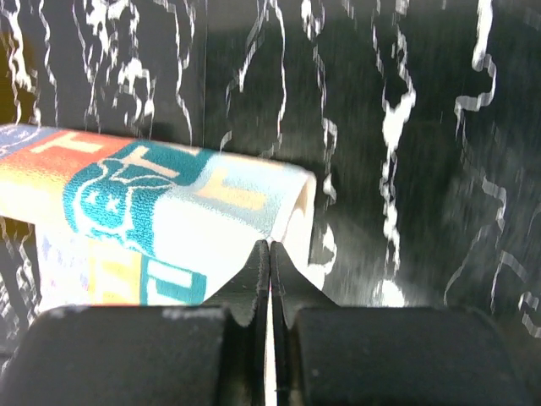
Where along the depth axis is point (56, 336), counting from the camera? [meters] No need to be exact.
0.03 m, roughly.
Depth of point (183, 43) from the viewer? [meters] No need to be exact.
That's 0.23 m.
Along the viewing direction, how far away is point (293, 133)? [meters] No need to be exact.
Around 0.21 m.
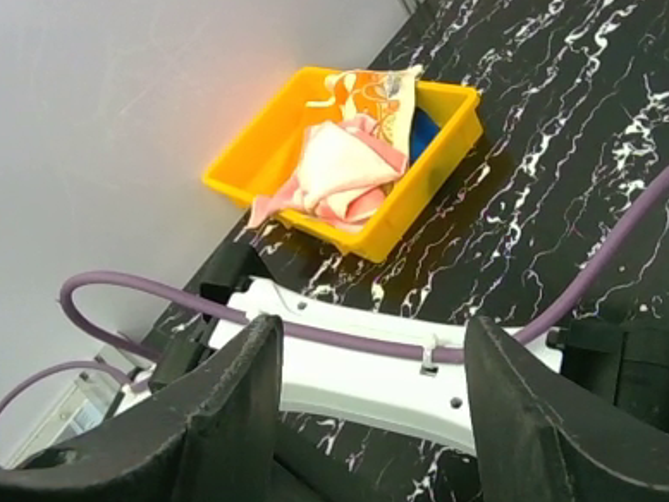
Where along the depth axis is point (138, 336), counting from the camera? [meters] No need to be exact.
1.02 m, roughly.
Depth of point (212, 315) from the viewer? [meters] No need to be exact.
That's 0.38 m.
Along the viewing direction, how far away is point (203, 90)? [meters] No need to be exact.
Around 0.98 m.
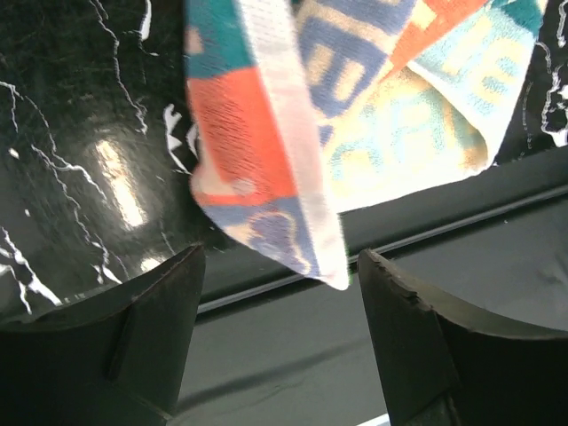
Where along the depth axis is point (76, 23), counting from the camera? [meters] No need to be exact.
0.16 m, roughly.
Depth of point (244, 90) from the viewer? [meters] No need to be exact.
That's 0.13 m.
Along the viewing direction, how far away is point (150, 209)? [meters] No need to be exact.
Around 0.19 m.
